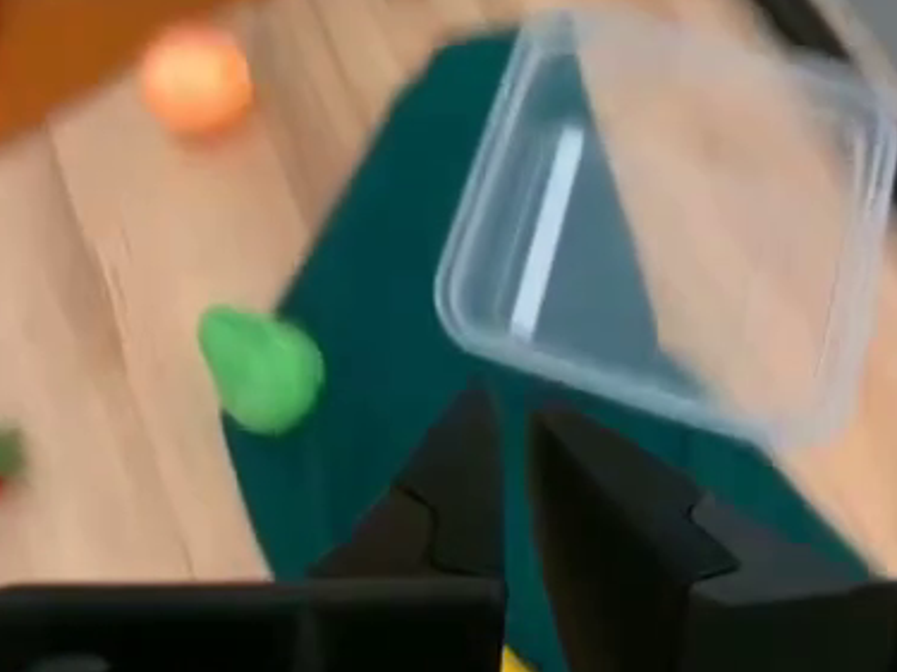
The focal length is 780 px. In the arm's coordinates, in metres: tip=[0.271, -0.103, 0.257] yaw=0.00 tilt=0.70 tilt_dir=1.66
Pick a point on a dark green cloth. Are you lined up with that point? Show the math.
Dark green cloth: at (314, 477)
Going straight down, the gripper lands at: (491, 523)
Offset right in the picture: about -0.080 m
Offset up in the picture: about 0.020 m
Picture right, in the arm's axes = (cos(yaw), sin(yaw)) = (cos(0.00), sin(0.00)) = (1.000, 0.000)
Picture up, in the arm's axes = (-sin(yaw), cos(yaw)) = (0.000, 1.000)
Move = offset right * picture right + offset up * picture up = -0.080 * (1.000, 0.000) + 0.020 * (0.000, 1.000) = (-0.080, 0.020) m
New position = tip + move = (0.271, -0.103) + (-0.080, 0.020) = (0.191, -0.083) m
Length of the move = sqrt((-0.080)^2 + 0.020^2) = 0.082 m
Lined up (within 0.02 m)? 0.082 >= 0.02, so no
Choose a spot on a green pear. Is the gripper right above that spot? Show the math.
Green pear: at (261, 352)
Going straight down, the gripper lands at: (491, 523)
Offset right in the picture: about -0.098 m
Offset up in the picture: about 0.070 m
Picture right, in the arm's axes = (cos(yaw), sin(yaw)) = (cos(0.00), sin(0.00)) = (1.000, 0.000)
Picture up, in the arm's axes = (-sin(yaw), cos(yaw)) = (0.000, 1.000)
Move = offset right * picture right + offset up * picture up = -0.098 * (1.000, 0.000) + 0.070 * (0.000, 1.000) = (-0.098, 0.070) m
New position = tip + move = (0.271, -0.103) + (-0.098, 0.070) = (0.173, -0.033) m
Length of the move = sqrt((-0.098)^2 + 0.070^2) = 0.120 m
Lined up (within 0.02 m)? 0.120 >= 0.02, so no
